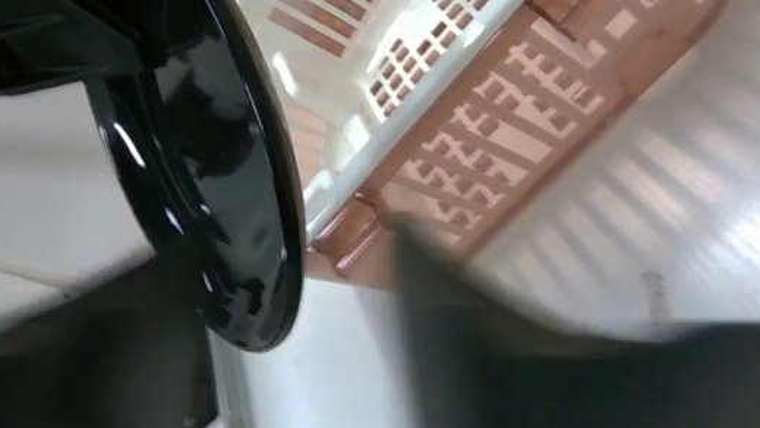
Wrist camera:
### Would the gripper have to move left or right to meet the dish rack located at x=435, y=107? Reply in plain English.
The answer is right.

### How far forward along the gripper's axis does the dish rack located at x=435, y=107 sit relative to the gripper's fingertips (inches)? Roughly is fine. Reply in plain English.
I'd say 5 inches.

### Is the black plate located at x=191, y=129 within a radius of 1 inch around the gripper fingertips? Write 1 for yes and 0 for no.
0

